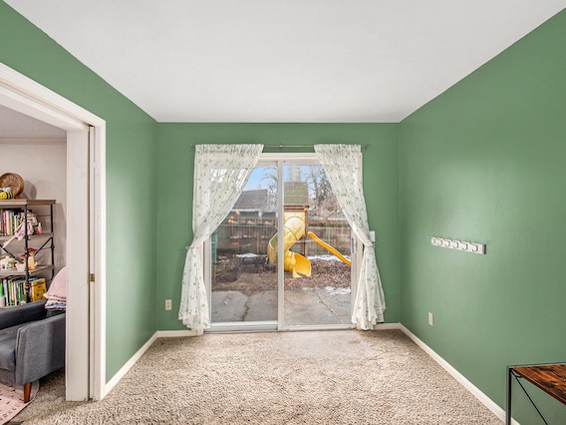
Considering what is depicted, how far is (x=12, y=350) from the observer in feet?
8.69

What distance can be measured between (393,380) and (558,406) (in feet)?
4.23

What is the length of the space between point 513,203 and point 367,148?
6.96 feet

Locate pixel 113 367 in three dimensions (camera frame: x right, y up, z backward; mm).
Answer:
(-1500, -1371, -2921)

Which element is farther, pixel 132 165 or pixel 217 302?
pixel 217 302

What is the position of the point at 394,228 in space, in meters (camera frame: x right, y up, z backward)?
(1.43, -0.21, -4.11)

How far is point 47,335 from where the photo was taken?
9.11ft

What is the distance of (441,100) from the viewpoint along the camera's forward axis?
3.07m

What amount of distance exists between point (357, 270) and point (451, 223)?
1.48 metres

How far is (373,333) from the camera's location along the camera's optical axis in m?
3.93

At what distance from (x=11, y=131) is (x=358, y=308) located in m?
4.79

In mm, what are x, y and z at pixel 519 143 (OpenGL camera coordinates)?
(1579, 462, -2107)

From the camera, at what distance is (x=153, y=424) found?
7.76 feet

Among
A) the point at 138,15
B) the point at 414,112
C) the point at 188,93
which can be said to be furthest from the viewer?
the point at 414,112

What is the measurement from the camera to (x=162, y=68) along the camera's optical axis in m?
2.57

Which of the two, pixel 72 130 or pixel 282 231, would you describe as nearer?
pixel 72 130

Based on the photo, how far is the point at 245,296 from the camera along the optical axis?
4.15 meters

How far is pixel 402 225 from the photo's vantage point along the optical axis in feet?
13.3

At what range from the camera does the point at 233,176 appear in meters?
4.00

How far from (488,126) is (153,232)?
11.8ft

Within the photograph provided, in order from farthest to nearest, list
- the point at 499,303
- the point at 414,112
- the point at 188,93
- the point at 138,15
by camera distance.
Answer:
1. the point at 414,112
2. the point at 188,93
3. the point at 499,303
4. the point at 138,15

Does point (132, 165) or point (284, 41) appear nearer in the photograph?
point (284, 41)

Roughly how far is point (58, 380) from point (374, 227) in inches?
142
